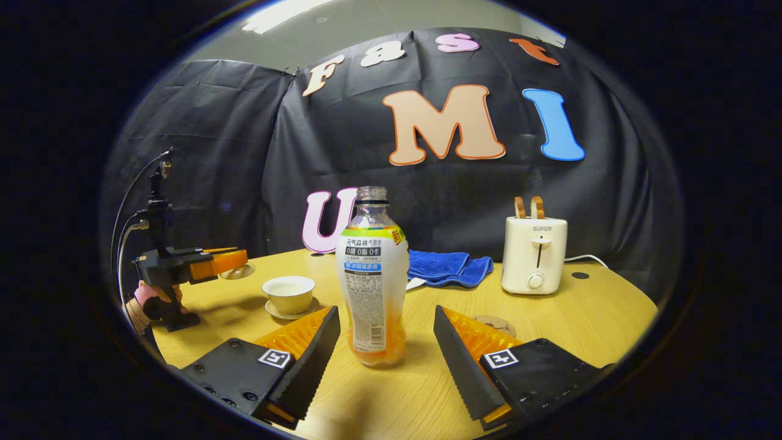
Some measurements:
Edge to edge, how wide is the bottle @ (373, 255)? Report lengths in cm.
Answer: 5.9 cm
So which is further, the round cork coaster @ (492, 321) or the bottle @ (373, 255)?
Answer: The round cork coaster
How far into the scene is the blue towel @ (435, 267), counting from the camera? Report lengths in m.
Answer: 0.482 m
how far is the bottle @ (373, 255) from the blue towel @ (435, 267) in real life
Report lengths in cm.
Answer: 37.3 cm
